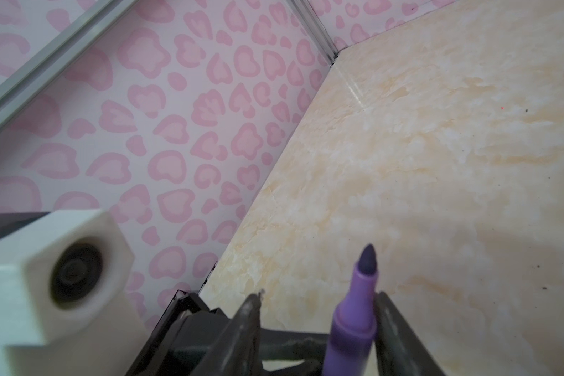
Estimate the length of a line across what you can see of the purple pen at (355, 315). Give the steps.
Physical size ≈ 1.4 cm
Edge pixels: (335, 311), (375, 319)
Size in pixels = sqrt((375 - 335)^2 + (319 - 311)^2) = 41 px
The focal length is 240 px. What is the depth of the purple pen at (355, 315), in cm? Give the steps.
Distance from the camera = focal length * physical size / size in pixels = 240 * 1.4 / 41 = 8.2 cm
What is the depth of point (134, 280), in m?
0.485
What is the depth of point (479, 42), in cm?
36.6
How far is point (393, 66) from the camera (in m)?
0.480
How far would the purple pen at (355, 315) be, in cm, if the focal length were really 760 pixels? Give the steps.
Distance from the camera = focal length * physical size / size in pixels = 760 * 1.4 / 41 = 26.0 cm
